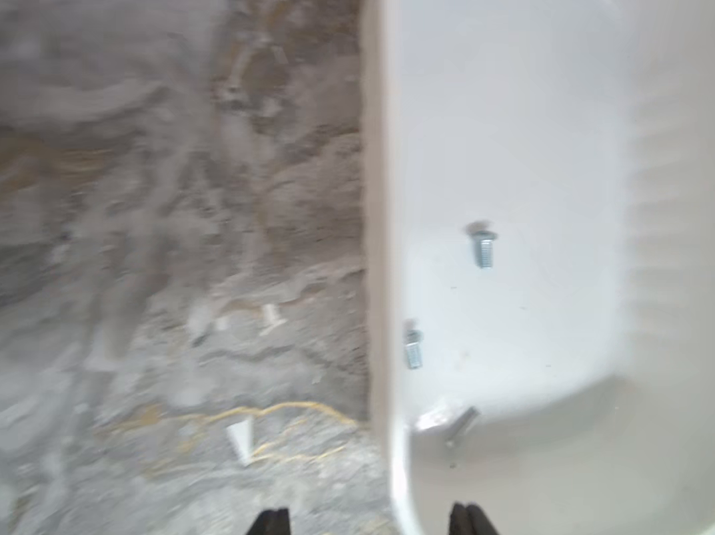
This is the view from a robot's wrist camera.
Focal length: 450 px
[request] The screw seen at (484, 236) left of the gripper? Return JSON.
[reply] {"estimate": false}
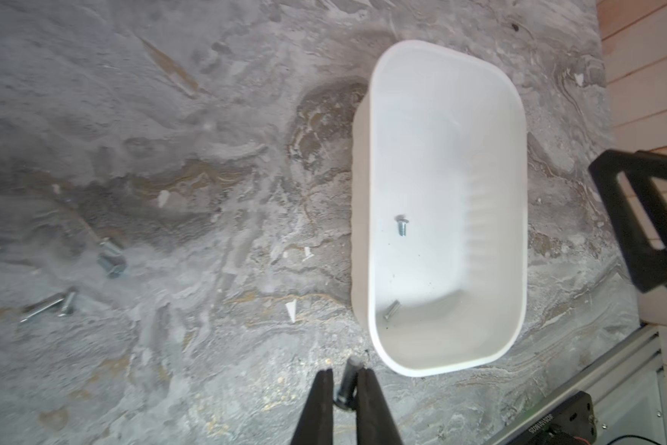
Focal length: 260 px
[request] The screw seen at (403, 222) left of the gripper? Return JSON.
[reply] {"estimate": false}
